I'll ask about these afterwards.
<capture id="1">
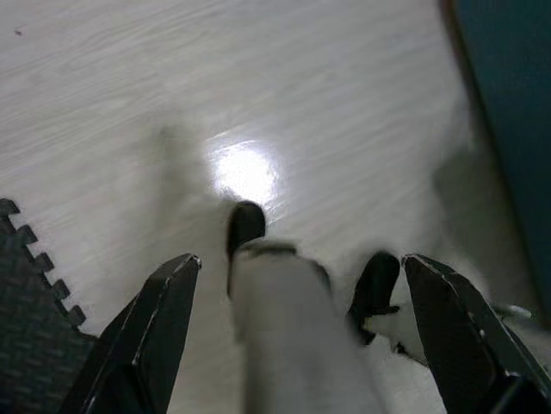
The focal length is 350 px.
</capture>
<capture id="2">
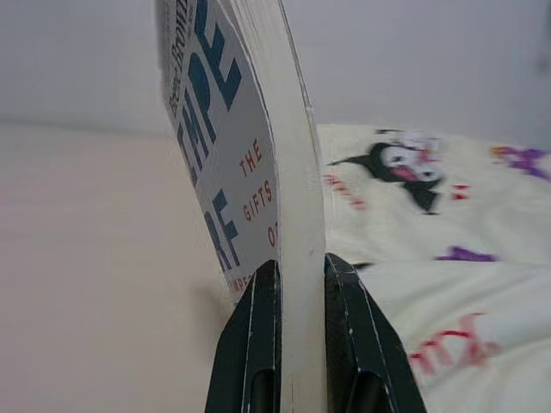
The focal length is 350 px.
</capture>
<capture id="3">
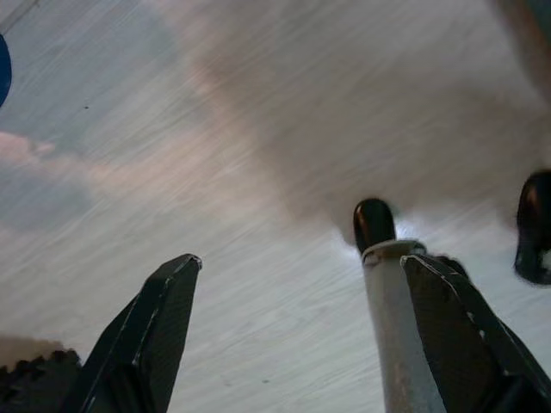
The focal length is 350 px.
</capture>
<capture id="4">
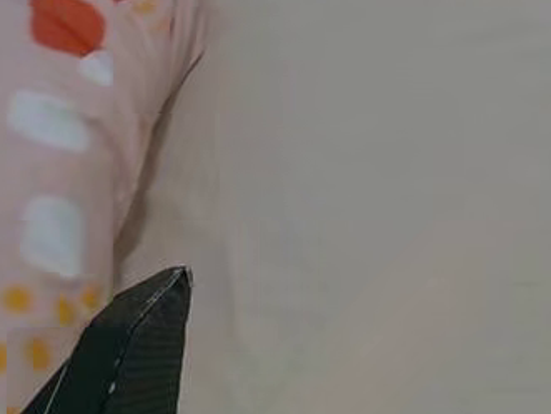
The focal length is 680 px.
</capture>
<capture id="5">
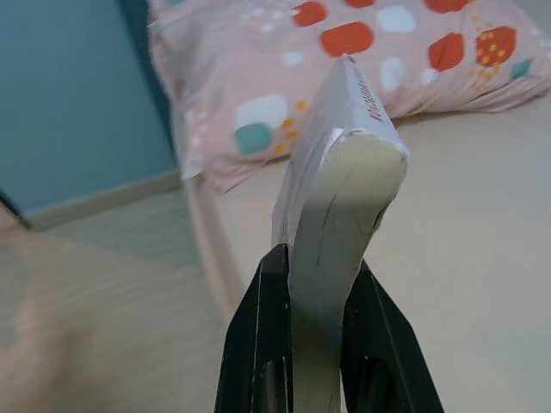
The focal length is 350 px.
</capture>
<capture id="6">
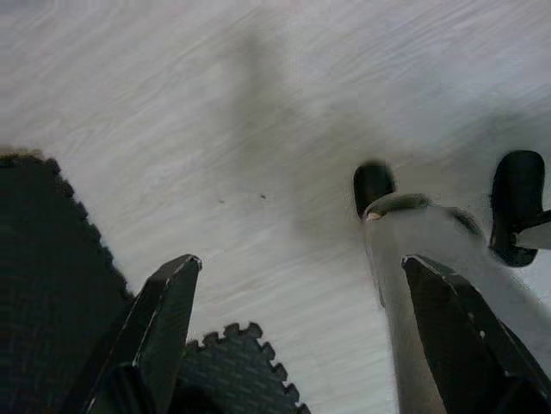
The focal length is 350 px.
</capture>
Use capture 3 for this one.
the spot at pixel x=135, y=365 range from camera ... 6 cm.
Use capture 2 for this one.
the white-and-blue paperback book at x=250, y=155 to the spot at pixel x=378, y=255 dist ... 33 cm.
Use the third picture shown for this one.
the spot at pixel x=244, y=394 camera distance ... 69 cm.
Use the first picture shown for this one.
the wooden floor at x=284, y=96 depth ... 59 cm.
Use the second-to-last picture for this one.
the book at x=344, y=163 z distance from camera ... 6 cm.
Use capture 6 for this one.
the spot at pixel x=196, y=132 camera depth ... 60 cm.
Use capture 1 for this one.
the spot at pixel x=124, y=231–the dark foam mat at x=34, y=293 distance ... 16 cm.
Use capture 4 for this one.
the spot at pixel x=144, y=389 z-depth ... 9 cm.
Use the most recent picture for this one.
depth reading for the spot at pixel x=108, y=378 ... 6 cm.
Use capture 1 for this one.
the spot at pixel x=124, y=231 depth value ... 57 cm.
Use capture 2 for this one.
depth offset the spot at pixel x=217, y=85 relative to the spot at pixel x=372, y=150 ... -54 cm.
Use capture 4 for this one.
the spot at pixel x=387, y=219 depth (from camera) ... 37 cm.
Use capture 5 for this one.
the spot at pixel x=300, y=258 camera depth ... 7 cm.
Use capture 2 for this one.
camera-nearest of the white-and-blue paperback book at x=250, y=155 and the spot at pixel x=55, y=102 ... The white-and-blue paperback book at x=250, y=155.
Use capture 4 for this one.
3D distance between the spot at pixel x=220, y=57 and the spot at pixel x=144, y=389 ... 47 cm.
